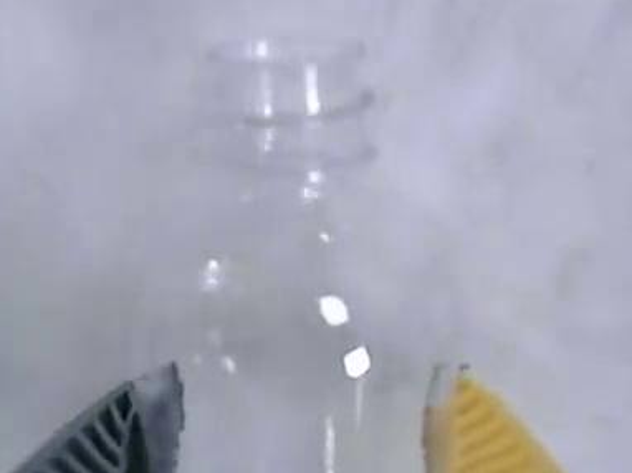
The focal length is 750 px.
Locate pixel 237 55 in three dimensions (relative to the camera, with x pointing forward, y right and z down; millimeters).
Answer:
(115, -12, -27)

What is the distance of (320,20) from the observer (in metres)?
0.114

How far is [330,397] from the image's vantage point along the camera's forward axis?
0.136 metres

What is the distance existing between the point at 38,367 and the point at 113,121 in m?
0.047

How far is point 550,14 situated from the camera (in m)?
0.116

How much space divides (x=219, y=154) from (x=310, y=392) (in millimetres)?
46

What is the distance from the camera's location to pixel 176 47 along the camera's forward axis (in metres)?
0.114

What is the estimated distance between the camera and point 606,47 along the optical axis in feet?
0.389

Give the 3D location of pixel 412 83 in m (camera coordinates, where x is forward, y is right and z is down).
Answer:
(0.118, 0.015, -0.023)

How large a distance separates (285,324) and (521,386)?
4.4 centimetres

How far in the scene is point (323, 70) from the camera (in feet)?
0.381

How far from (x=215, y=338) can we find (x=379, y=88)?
0.172 ft

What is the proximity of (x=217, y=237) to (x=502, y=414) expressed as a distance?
0.187 feet

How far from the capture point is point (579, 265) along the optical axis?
13.0cm

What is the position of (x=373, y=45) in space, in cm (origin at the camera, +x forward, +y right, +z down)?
(11.6, 0.8, -2.9)

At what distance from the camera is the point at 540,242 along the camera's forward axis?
0.128 m

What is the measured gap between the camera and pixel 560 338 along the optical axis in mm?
134

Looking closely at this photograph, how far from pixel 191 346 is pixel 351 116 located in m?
0.050
